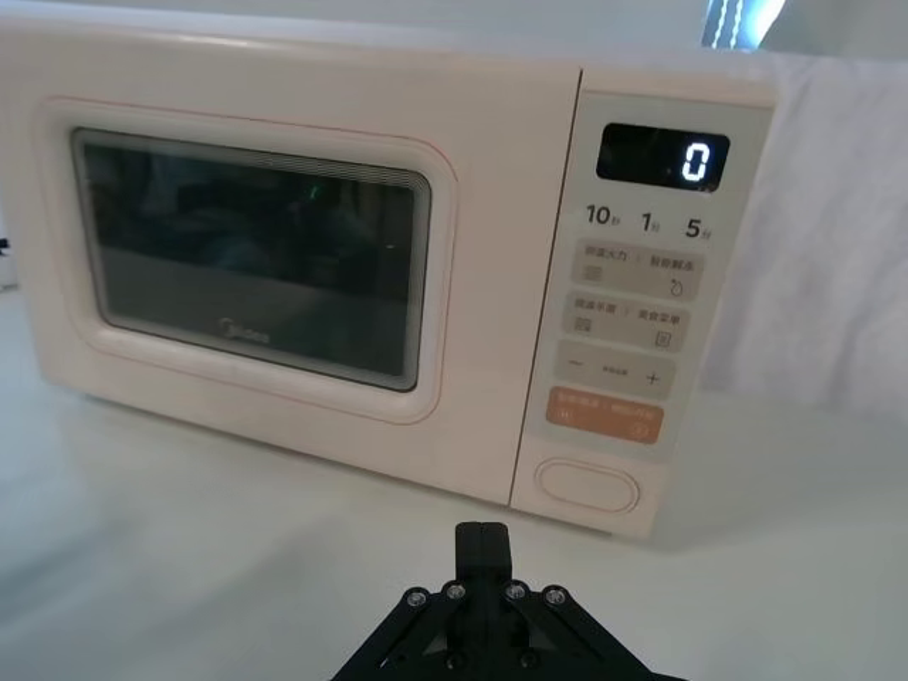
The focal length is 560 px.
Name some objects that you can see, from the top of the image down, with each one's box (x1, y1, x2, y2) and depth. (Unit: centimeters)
- white microwave oven: [0, 3, 773, 536], 29.8 cm
- white curtain: [702, 55, 908, 421], 56.4 cm

